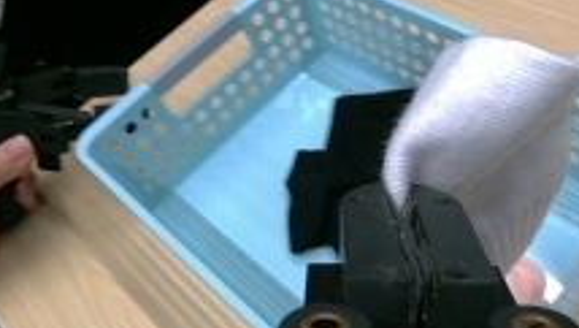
The basket at (x=177, y=74) and point (x=44, y=315): distance? -> I'd say 190 mm.
Looking at this photo, is point (x=90, y=134) or point (x=512, y=318) farther from where the picture was taken? -> Point (x=90, y=134) sits farther back.
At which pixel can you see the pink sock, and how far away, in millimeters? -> No pink sock in view, so I can't say.
